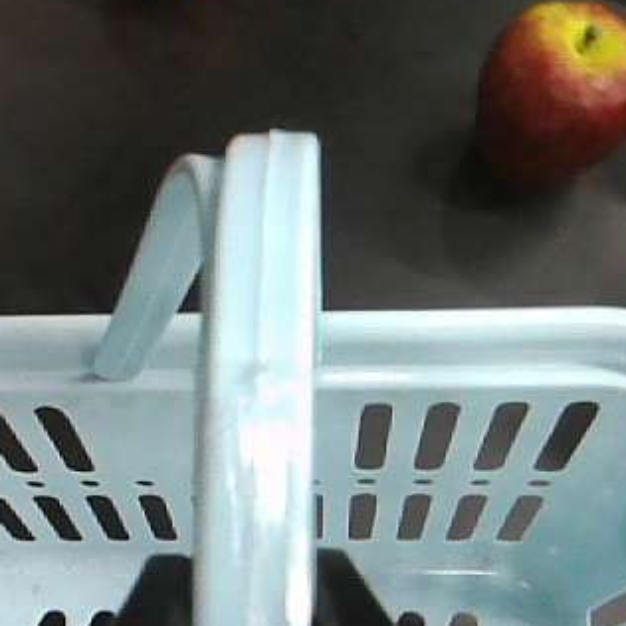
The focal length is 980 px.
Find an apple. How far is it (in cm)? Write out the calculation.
Pixel: (567, 90)
Opposite edges: (500, 35), (613, 149)
Size in the image = √((613 - 500)² + (149 - 35)²) = 161 px
Physical size ≈ 6.8 cm
Distance = focal length × physical size / size in the image = 980 × 6.8 / 161 = 41.4 cm
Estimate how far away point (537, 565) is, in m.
0.326
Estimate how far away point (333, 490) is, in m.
0.293
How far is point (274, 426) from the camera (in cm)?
11.0
